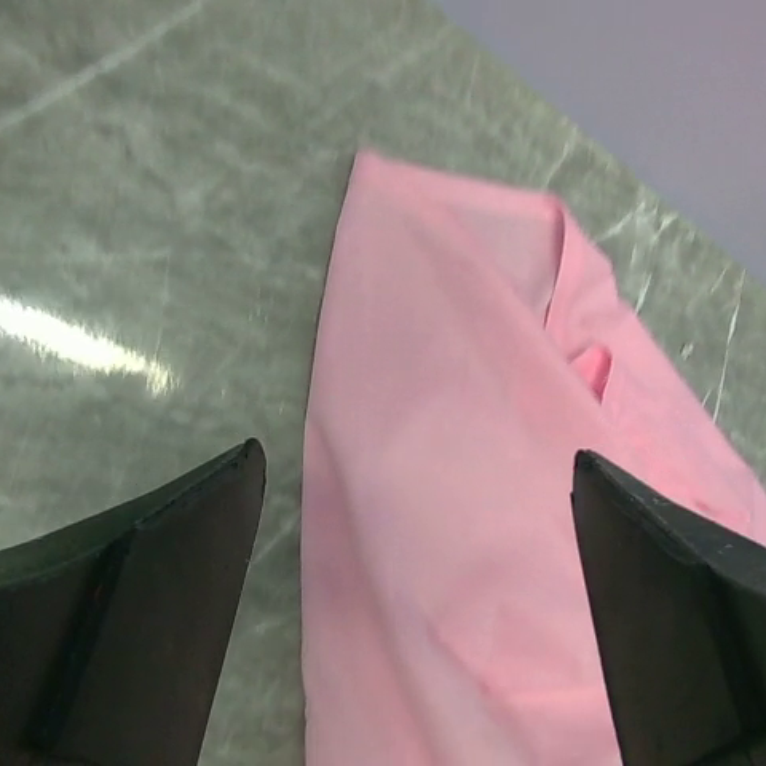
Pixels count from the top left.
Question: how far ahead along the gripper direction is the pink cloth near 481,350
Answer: The fingertips would draw level with the pink cloth near 481,350 after a forward move of 18.4cm.

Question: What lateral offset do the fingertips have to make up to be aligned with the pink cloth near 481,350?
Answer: To line the gripper up with the pink cloth near 481,350, it needs to move 2.8cm to the right.

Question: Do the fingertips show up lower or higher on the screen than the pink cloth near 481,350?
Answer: In the image, the fingertips appear lower than the pink cloth near 481,350.

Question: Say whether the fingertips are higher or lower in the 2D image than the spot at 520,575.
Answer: In the 2D image, the fingertips appear higher than the spot at 520,575.

